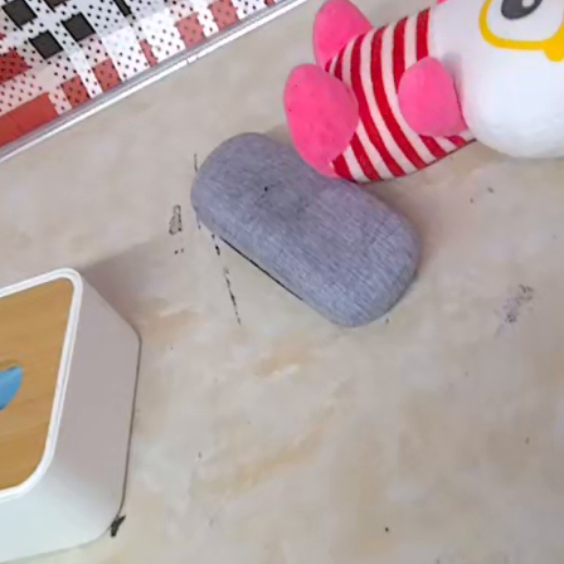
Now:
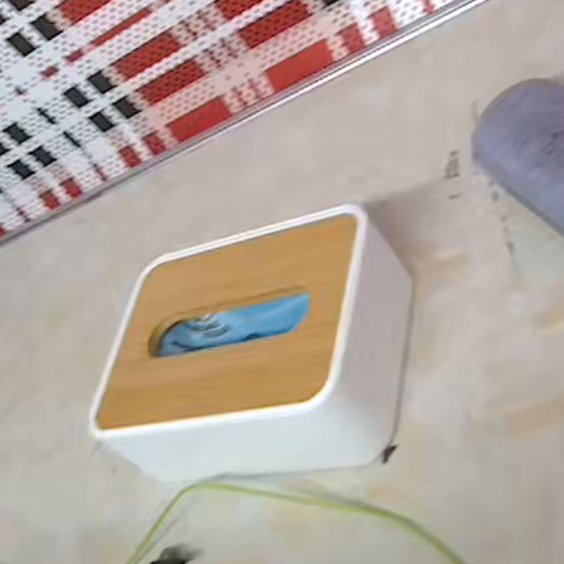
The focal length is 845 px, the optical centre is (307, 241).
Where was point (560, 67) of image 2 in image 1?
[274, 121]
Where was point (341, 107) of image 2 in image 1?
[64, 164]
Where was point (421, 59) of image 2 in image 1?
[144, 113]
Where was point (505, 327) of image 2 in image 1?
[228, 381]
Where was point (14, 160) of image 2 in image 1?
out of view
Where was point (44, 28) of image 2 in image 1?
out of view
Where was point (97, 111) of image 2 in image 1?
out of view
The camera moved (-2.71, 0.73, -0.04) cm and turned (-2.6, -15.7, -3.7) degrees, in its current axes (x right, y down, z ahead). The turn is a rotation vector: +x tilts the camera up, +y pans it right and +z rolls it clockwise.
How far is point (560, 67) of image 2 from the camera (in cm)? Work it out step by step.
Match in image 1: (274, 121)
Lens distortion: small, but non-square pixels can throw off triangulation
Depth by eye ≈ 53.8 cm
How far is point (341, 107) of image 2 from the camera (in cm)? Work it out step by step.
Match in image 1: (64, 164)
Lens distortion: small, but non-square pixels can throw off triangulation
Depth by eye ≈ 65.1 cm
